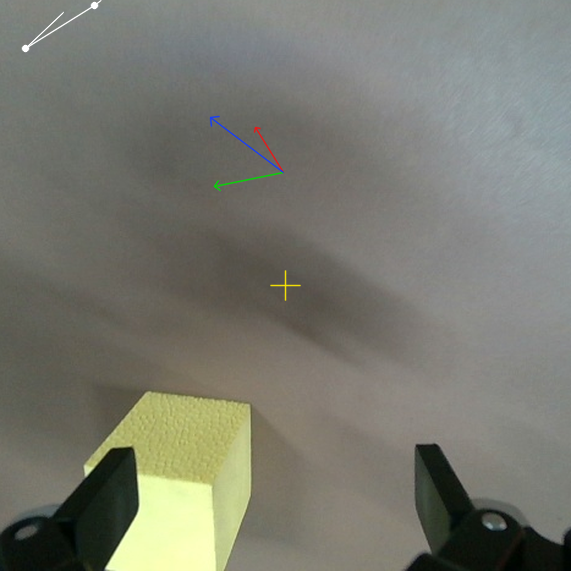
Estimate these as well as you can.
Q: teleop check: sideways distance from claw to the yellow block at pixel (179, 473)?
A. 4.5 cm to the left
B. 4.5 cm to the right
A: A
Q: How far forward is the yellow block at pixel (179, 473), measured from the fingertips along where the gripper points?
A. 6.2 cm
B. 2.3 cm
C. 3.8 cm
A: C
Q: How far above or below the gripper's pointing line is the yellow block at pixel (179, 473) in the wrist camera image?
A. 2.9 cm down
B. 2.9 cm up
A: A
